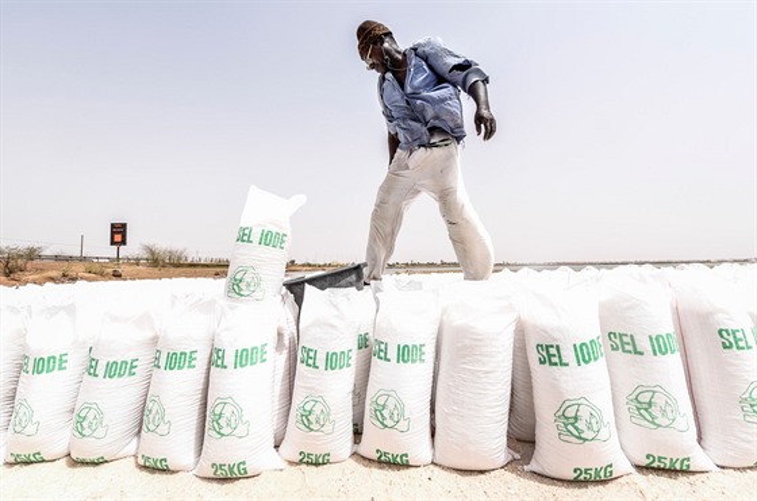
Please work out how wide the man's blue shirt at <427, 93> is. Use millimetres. 511 millimetres wide.
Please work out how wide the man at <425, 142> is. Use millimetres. 508 millimetres wide.
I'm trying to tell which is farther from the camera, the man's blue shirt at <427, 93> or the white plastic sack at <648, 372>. The man's blue shirt.
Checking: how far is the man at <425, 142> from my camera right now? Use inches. I'd estimate 87.6 inches.
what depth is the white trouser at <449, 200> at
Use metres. Roughly 2.276 metres from the viewpoint.
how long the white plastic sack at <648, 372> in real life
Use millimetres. Around 608 millimetres, longest side.
